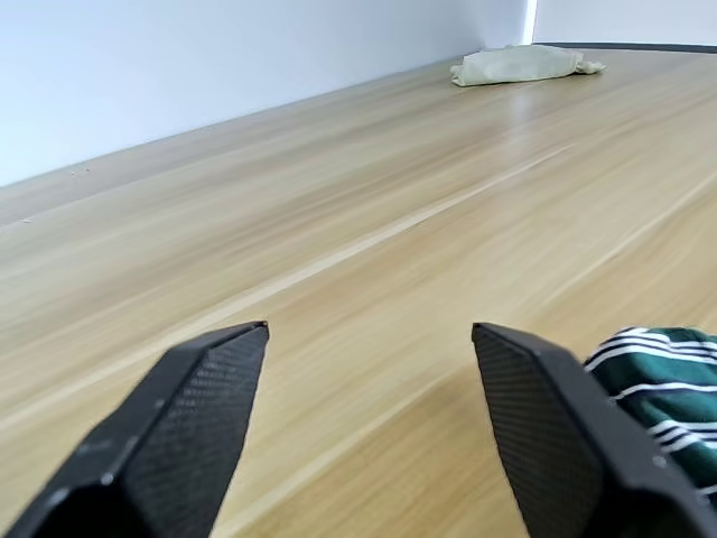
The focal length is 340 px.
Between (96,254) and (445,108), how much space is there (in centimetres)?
50.4

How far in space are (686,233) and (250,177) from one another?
0.416m

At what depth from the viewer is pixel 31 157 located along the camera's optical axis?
514mm

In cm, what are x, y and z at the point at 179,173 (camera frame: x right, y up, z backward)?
(-24.7, 15.8, -45.3)

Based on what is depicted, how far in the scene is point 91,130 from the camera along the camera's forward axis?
0.536 meters

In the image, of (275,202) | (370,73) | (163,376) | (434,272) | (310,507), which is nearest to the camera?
(163,376)

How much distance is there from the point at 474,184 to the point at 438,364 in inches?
8.50

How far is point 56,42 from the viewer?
18.21 inches

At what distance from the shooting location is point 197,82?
22.62 inches

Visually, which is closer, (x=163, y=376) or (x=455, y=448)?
(x=163, y=376)

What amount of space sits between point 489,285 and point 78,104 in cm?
65.6

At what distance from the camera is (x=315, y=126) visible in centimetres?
55.2

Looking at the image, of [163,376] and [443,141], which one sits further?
[443,141]

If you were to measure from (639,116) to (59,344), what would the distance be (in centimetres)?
61.1

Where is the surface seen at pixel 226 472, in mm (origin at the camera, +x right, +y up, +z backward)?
(-31, -40, -76)

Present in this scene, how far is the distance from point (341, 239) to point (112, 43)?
525 mm

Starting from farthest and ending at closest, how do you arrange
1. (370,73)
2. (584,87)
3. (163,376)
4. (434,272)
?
(370,73)
(584,87)
(434,272)
(163,376)

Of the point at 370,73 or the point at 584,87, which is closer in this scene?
the point at 584,87

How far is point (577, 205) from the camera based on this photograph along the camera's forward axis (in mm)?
275

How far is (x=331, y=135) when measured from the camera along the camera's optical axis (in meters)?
0.506

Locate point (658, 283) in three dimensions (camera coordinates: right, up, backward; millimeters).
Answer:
(173, 5, -200)

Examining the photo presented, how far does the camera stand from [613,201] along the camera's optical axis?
273mm

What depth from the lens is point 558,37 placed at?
76.6cm
